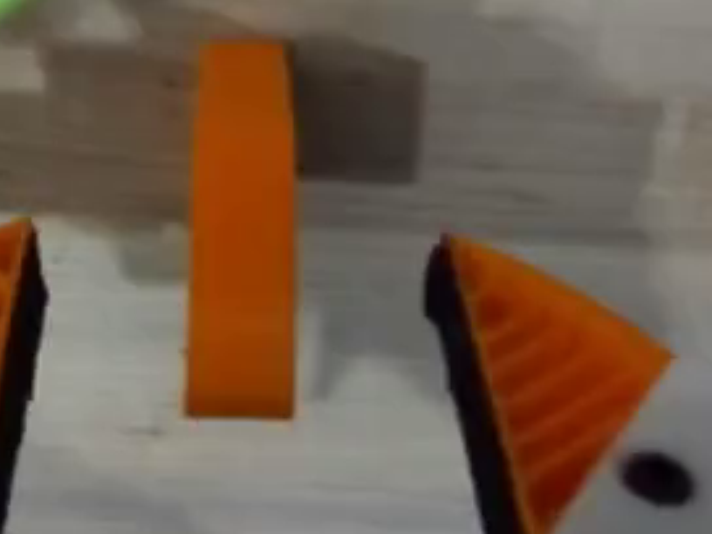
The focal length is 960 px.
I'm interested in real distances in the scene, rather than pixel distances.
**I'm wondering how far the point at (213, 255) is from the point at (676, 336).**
Close to 16.2 cm.

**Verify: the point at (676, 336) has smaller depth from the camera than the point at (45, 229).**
nope

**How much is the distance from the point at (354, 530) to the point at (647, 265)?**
Approximately 12.4 cm.

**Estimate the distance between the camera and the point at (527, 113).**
The camera is 24.1 cm from the point at (527, 113).

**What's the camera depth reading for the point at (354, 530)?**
That's 31.4 cm.

